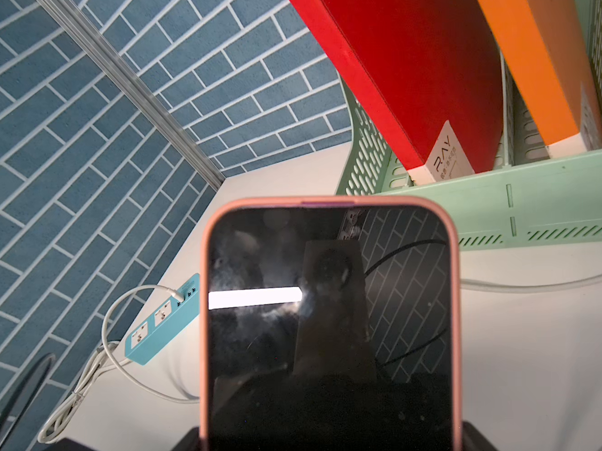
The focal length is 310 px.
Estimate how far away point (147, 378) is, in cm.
47.1
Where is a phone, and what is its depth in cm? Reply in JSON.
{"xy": [331, 295], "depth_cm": 8.0}
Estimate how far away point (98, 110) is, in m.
0.61
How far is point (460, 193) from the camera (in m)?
0.26
